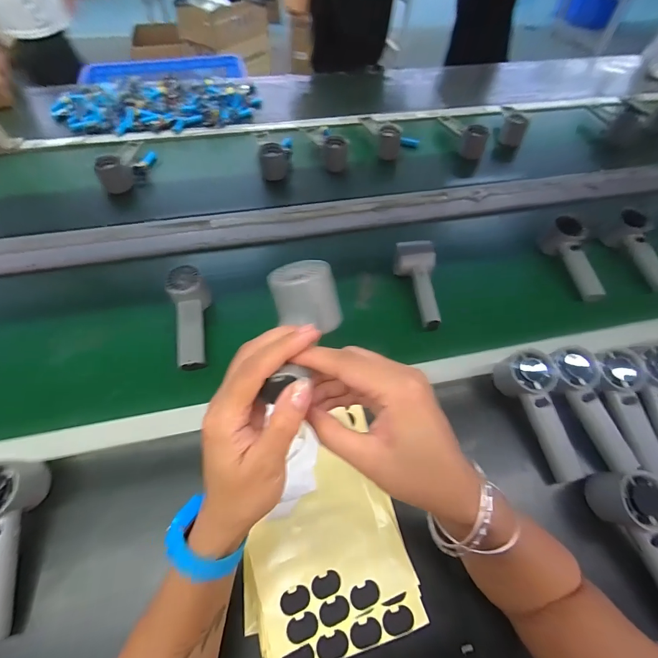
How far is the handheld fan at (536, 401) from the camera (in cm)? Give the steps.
Endpoints: (511, 355), (586, 474)
True span: about 17.8 cm
Span in pixels = sqrt((586 - 511)^2 + (474 - 355)^2) = 141 px
Focal length: about 350 px
Depth = focal length * true span / span in pixels = 350 * 17.8 / 141 = 44.2 cm
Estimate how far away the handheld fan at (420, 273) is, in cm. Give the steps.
Endpoints: (419, 241), (425, 329)
True span: about 13.9 cm
Span in pixels = sqrt((425 - 419)^2 + (329 - 241)^2) = 88 px
Depth = focal length * true span / span in pixels = 350 * 13.9 / 88 = 55.3 cm
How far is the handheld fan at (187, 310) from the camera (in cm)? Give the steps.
Endpoints: (184, 265), (199, 367)
True span: about 15.6 cm
Span in pixels = sqrt((199 - 184)^2 + (367 - 265)^2) = 103 px
Depth = focal length * true span / span in pixels = 350 * 15.6 / 103 = 53.0 cm
